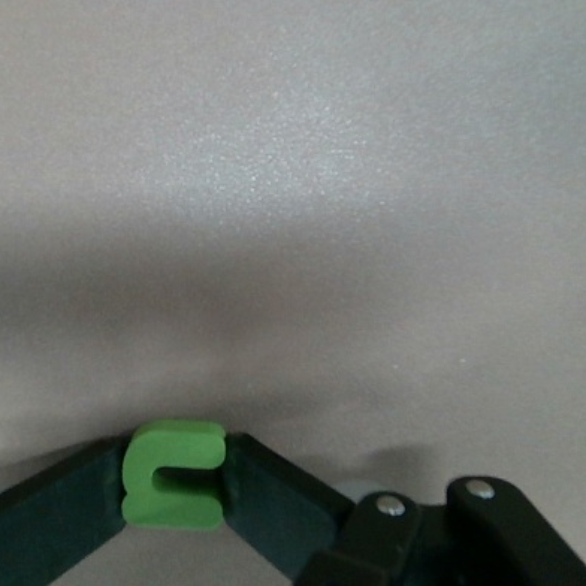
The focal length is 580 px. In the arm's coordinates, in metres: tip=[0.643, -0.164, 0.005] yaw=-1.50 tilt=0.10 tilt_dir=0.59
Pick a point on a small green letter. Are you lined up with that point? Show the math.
Small green letter: pixel (142, 477)
Spot straight below the gripper: (178, 440)
Gap right in the picture: about -0.006 m
Gap up in the picture: about 0.000 m
Picture right, in the arm's axes = (cos(yaw), sin(yaw)) = (cos(-1.50), sin(-1.50)) = (0.071, -0.997)
Picture up, in the arm's axes = (-sin(yaw), cos(yaw)) = (0.997, 0.071)
Move = gap right * picture right + gap up * picture up = -0.006 * (0.071, -0.997) + 0.000 * (0.997, 0.071) = (0.000, 0.006) m
New position = tip + move = (0.643, -0.164) + (0.000, 0.006) = (0.643, -0.158) m
Distance to move = sqrt(0.000^2 + 0.006^2) = 0.006 m
Lined up (within 0.02 m)? 0.006 < 0.02, so yes
